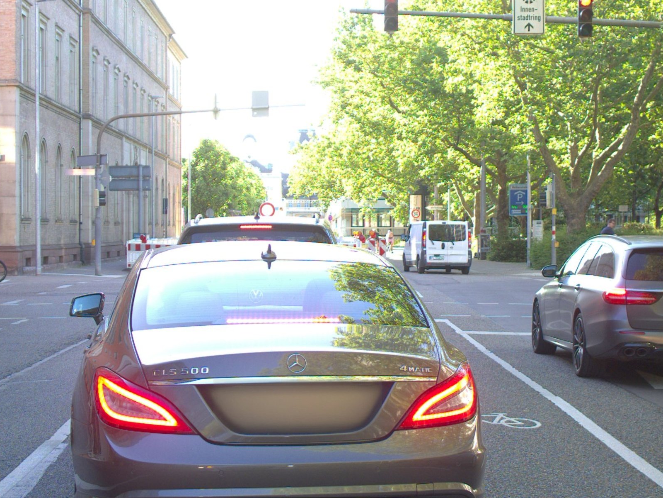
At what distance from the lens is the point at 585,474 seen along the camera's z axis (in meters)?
8.98

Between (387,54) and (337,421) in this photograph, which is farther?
(387,54)

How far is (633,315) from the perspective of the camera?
13.7m

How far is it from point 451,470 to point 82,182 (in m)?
49.4

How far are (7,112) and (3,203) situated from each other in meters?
2.82

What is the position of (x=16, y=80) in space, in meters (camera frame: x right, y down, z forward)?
(-9.78, -5.20, 44.06)

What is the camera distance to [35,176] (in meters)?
46.5

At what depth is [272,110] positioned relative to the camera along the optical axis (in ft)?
157

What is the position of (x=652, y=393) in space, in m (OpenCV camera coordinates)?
(3.05, 1.36, 13.53)

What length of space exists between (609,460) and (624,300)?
14.6 feet

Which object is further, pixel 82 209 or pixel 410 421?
pixel 82 209

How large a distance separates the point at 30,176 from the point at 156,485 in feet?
131

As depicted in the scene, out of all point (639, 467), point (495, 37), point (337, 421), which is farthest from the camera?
point (495, 37)

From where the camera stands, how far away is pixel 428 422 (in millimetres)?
5723

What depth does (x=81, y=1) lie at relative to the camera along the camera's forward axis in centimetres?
5340

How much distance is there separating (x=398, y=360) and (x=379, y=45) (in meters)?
65.9

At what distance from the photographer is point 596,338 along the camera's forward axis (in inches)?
570

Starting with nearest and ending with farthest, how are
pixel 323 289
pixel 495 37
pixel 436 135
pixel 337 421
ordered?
pixel 337 421 → pixel 323 289 → pixel 495 37 → pixel 436 135

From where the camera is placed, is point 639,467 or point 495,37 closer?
point 639,467

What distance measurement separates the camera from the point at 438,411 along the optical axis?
582 centimetres

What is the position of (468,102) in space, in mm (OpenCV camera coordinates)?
(6290, -6682, 65161)

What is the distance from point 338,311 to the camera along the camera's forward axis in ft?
22.1

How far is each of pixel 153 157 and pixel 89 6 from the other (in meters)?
18.9
